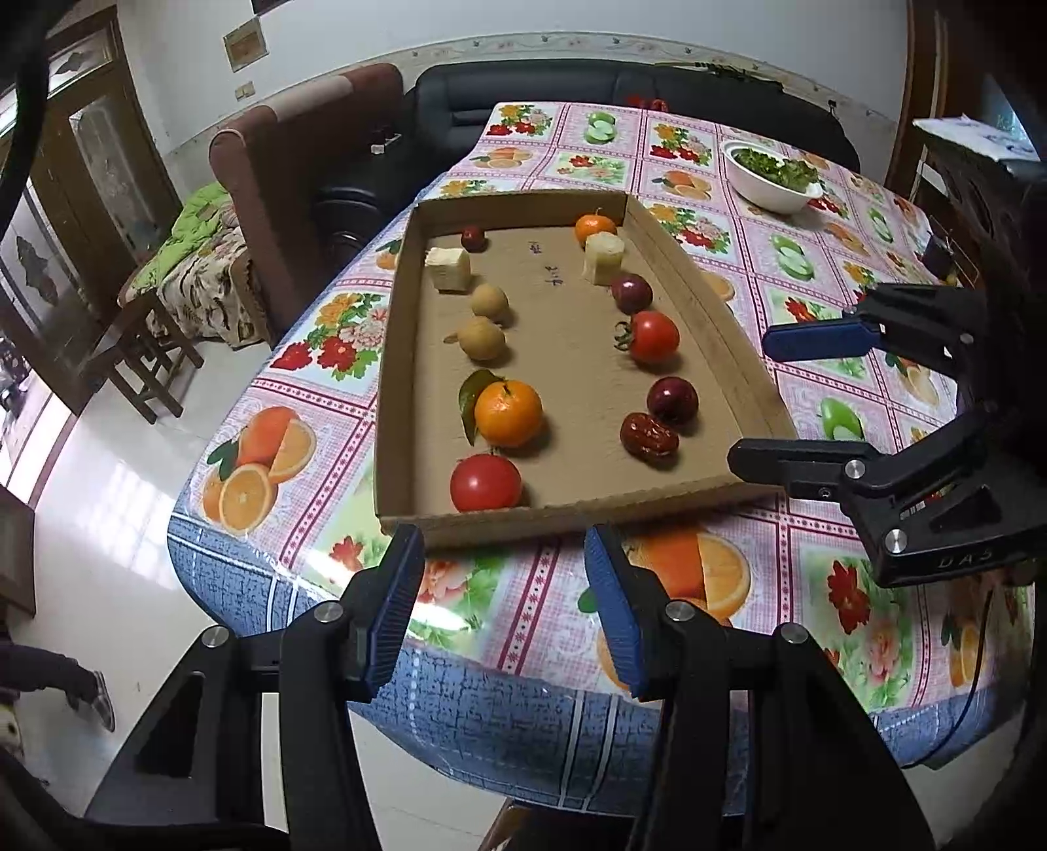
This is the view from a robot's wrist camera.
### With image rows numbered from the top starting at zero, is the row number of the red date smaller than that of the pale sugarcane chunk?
no

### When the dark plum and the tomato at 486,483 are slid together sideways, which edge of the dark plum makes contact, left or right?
left

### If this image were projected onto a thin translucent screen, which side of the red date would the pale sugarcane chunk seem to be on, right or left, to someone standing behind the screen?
right

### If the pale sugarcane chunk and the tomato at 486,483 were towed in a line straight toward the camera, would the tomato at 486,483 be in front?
yes

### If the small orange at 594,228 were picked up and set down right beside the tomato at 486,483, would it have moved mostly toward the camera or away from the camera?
toward the camera

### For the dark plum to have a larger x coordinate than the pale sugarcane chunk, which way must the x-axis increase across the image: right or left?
right

